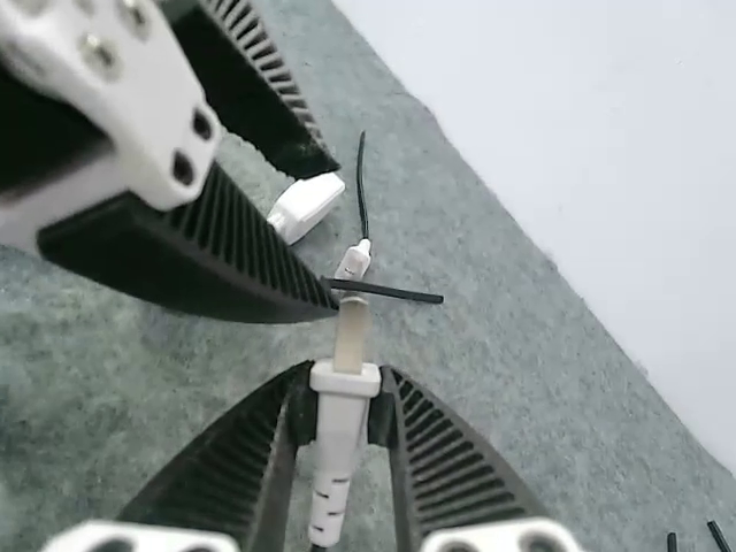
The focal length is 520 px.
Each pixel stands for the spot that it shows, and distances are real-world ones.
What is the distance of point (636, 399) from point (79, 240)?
1.418ft

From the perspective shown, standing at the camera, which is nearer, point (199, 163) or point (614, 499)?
point (199, 163)

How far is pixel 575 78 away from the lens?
0.43 m

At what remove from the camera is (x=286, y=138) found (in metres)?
0.13

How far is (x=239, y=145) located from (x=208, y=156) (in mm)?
254

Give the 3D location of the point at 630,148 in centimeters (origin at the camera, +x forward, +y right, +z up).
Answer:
(41.8, 20.1, 10.3)

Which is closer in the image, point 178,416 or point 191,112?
point 191,112

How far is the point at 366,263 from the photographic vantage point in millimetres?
290

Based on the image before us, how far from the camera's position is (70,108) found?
63 millimetres

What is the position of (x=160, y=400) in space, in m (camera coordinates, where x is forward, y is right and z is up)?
(0.199, -0.084, -0.047)

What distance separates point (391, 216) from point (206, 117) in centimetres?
29.1

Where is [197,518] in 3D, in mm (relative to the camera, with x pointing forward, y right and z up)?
(73, -26, -34)

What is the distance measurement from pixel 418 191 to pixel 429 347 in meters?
0.15

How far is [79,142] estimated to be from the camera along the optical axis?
0.07 m

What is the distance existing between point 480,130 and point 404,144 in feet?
0.29

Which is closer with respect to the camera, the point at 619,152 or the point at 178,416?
the point at 178,416

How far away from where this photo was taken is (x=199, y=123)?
0.08 m

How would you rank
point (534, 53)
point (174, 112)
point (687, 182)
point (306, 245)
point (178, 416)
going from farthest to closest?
1. point (534, 53)
2. point (687, 182)
3. point (306, 245)
4. point (178, 416)
5. point (174, 112)

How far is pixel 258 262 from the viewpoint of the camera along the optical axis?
0.323ft

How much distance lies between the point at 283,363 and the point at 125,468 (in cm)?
7.9

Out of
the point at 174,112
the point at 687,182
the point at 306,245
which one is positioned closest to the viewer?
the point at 174,112

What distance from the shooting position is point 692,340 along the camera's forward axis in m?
0.42

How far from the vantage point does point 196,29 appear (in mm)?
102
